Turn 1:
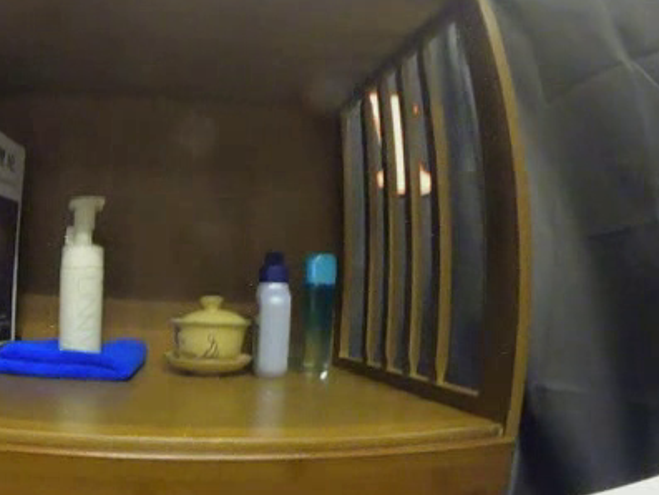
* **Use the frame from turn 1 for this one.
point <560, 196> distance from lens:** 1.199 meters
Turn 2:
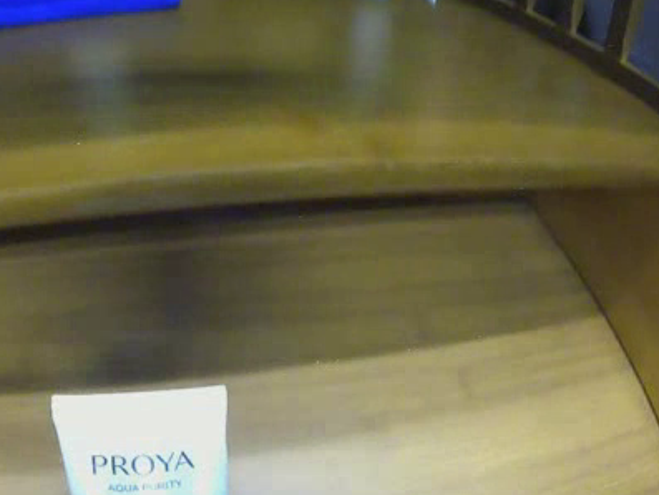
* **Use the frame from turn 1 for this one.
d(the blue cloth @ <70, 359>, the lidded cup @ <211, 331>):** 0.140 meters
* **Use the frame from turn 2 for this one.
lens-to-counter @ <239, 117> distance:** 0.178 meters
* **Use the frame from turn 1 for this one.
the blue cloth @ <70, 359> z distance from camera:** 0.434 meters
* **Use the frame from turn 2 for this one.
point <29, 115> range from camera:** 0.169 meters
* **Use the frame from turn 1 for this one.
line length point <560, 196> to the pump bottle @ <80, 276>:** 1.077 meters
